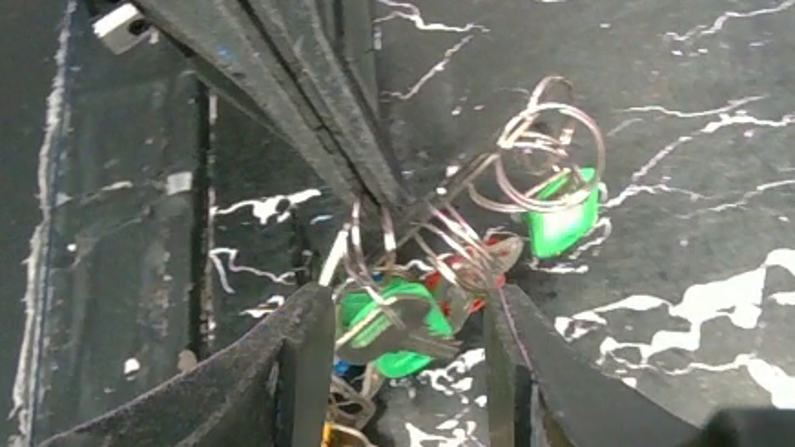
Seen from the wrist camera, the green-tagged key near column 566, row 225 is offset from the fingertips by 4.8cm to the right.
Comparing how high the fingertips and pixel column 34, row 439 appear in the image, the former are higher.
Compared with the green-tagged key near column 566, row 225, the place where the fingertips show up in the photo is lower.
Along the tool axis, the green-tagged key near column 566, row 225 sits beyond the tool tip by 7.7cm.
